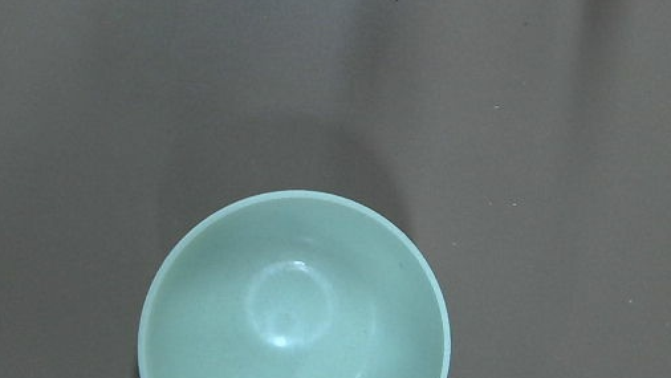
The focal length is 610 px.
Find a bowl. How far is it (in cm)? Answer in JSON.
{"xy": [295, 330], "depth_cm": 31.5}
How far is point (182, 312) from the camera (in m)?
0.289
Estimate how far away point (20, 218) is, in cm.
31.4
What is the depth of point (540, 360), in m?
0.328
